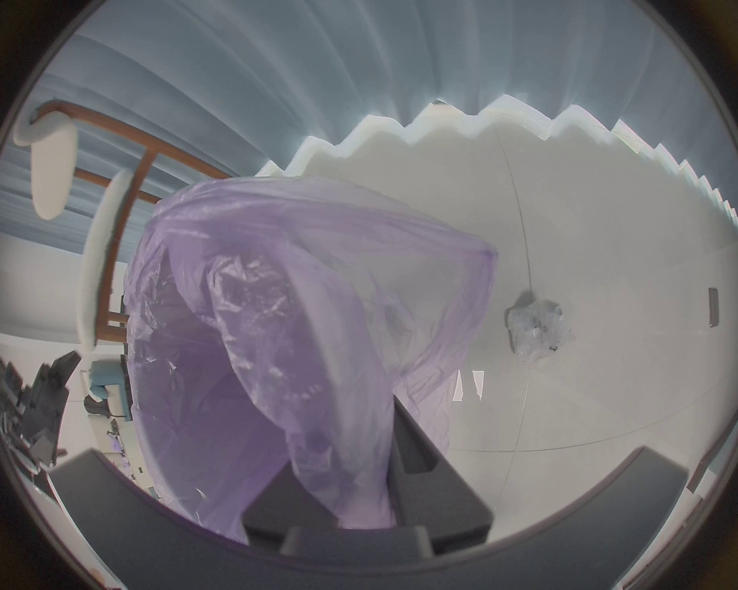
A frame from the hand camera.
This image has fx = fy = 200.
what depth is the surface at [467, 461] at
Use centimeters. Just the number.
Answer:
30.2
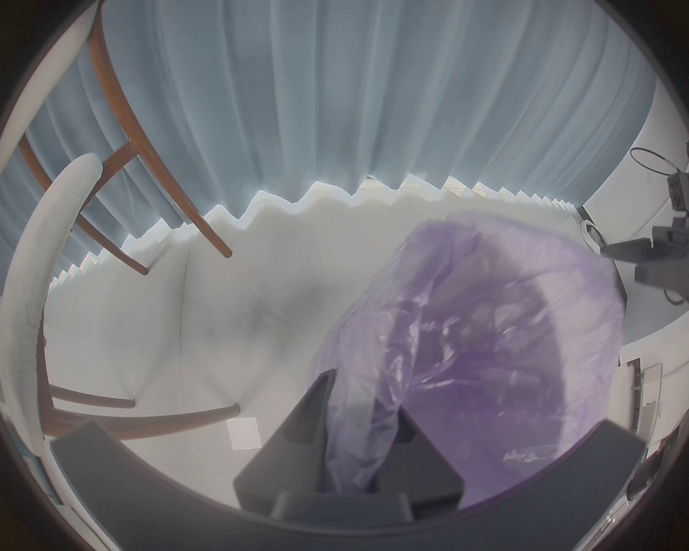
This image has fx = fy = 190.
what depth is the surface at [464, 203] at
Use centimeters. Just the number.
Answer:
71.4
